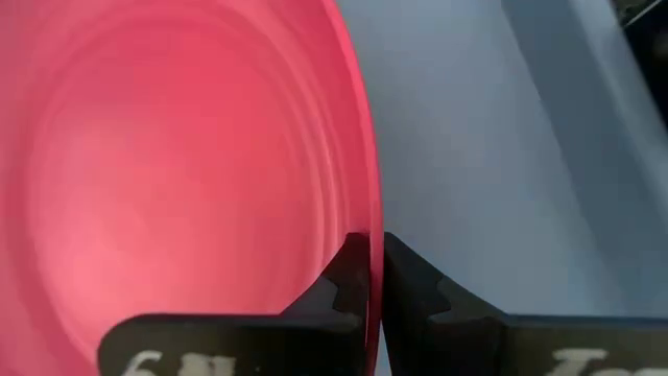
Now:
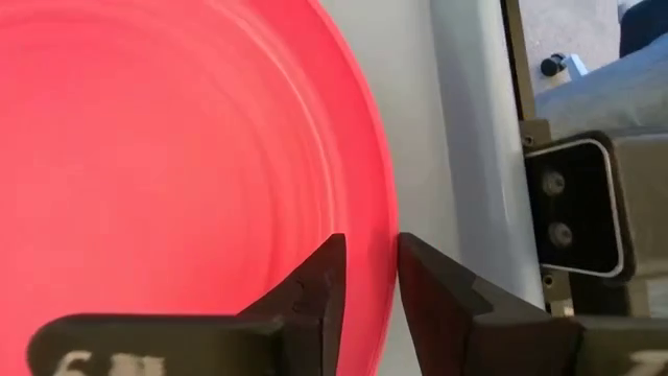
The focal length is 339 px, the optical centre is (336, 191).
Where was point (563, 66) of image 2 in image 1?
out of view
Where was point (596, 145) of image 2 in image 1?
moved
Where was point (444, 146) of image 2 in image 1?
[503, 52]
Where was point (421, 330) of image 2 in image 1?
on the gripper
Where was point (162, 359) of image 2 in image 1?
on the gripper
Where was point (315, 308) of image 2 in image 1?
on the gripper
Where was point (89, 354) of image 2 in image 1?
on the gripper
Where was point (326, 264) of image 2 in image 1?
on the gripper
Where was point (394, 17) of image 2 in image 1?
out of view
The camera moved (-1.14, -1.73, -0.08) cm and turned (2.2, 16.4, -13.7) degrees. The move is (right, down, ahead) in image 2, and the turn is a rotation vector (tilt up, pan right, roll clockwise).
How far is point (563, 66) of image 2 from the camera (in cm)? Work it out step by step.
In image 1: out of view, so can't triangulate
Depth by eye: about 113.5 cm
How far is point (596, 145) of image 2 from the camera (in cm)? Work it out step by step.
In image 1: it moved, so can't triangulate
Depth by eye: about 10.4 cm
